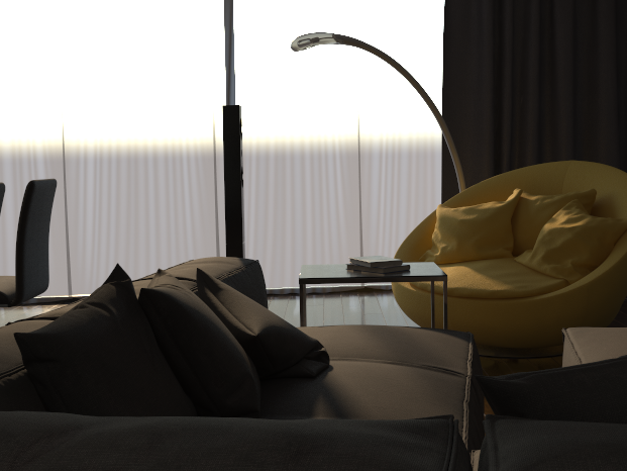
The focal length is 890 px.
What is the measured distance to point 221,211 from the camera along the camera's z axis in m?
6.76

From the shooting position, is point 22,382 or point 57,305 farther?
point 57,305

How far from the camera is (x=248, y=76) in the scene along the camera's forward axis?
21.9 ft

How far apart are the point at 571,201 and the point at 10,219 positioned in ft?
13.3

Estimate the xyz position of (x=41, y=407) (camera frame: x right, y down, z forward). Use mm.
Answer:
(-507, 321, 1706)

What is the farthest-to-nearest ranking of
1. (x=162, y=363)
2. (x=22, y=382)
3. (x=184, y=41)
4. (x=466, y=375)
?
1. (x=184, y=41)
2. (x=466, y=375)
3. (x=162, y=363)
4. (x=22, y=382)

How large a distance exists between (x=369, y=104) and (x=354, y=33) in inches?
21.5

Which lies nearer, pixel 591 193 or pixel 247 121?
pixel 591 193

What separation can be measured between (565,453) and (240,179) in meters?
2.83

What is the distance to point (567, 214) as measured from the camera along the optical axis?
4.68m

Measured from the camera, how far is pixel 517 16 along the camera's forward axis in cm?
652

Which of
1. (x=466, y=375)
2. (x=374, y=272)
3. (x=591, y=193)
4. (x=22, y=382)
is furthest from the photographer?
(x=591, y=193)

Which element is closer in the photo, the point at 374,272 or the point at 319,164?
the point at 374,272

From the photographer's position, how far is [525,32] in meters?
6.50

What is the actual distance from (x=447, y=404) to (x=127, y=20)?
5.06 meters

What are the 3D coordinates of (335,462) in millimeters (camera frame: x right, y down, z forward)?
(27, 266, 1056)

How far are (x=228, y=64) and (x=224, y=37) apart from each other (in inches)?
7.7

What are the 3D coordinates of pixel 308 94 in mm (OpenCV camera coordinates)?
(-35, -1077, 6767)

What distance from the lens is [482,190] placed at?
5.48m

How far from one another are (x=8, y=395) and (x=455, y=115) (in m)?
5.25

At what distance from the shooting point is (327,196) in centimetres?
684

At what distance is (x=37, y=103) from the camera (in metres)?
6.59

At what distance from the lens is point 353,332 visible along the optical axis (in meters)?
3.05
